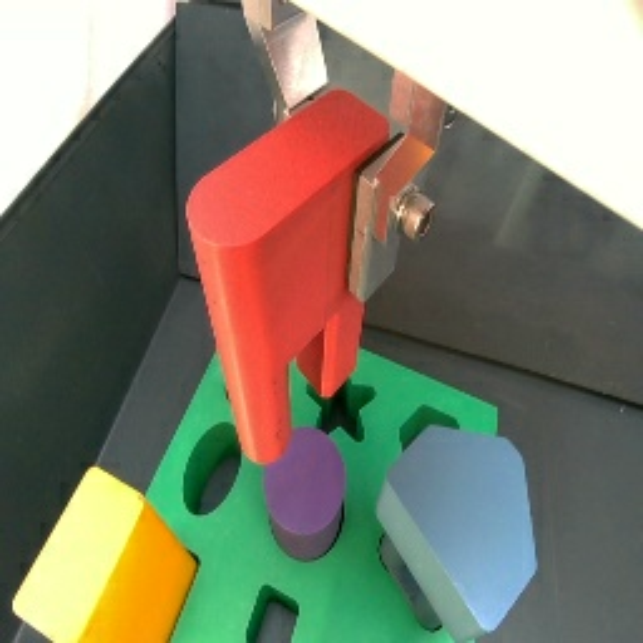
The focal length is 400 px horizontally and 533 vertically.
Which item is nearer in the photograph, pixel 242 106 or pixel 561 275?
pixel 561 275

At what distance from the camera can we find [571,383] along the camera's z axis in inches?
14.55

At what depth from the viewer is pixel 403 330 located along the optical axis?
39.5 cm

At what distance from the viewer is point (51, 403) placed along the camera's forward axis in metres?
0.304

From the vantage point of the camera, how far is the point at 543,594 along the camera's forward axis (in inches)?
11.67

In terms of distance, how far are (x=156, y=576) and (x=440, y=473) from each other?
15.3 cm

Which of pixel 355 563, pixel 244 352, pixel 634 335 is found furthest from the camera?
pixel 634 335

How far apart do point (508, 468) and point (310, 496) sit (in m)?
0.108

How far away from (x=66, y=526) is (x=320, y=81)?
17.6 centimetres

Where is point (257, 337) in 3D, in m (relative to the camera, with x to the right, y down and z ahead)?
(-0.017, 0.003, 0.120)

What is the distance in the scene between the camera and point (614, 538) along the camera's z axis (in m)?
0.315

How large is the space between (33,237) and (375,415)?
0.275 meters

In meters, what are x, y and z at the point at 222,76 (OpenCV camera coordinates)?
(-0.092, -0.185, 0.390)

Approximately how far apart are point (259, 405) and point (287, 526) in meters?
0.103

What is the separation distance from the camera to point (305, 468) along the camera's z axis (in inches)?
9.38

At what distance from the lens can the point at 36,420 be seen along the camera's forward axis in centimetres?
29.3

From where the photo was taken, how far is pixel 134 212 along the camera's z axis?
0.374 m

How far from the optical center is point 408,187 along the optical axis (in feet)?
0.397

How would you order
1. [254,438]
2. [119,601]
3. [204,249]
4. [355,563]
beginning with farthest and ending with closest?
1. [355,563]
2. [119,601]
3. [254,438]
4. [204,249]

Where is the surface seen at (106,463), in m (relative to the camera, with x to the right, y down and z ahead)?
(-0.182, 0.092, 0.342)

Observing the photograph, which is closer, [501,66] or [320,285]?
[501,66]

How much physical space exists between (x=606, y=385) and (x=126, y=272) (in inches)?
17.97

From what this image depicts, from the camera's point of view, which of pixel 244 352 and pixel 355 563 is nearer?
pixel 244 352
